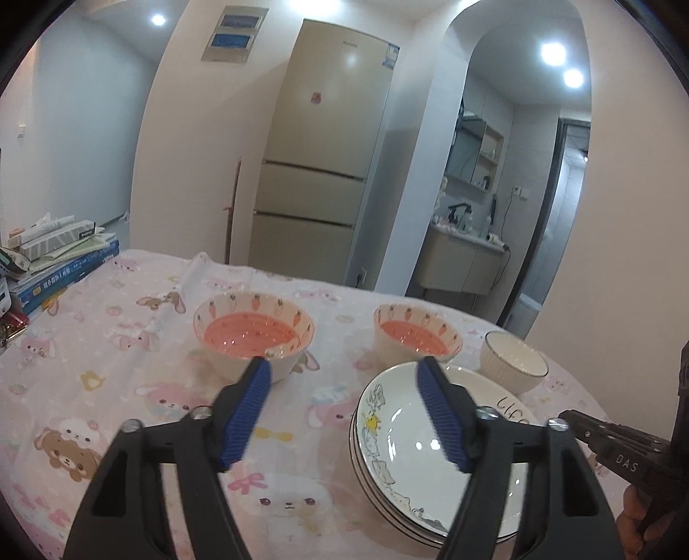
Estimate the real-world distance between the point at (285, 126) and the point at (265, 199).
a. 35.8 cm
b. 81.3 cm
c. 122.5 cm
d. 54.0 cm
a. 35.8 cm
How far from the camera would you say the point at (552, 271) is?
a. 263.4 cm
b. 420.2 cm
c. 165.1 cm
a. 263.4 cm
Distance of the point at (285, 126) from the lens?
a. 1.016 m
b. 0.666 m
a. 1.016 m
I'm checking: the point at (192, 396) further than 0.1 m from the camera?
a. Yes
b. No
a. Yes
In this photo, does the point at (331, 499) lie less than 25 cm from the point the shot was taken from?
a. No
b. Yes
b. Yes
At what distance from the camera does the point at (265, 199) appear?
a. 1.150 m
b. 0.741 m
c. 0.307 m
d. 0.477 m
a. 1.150 m
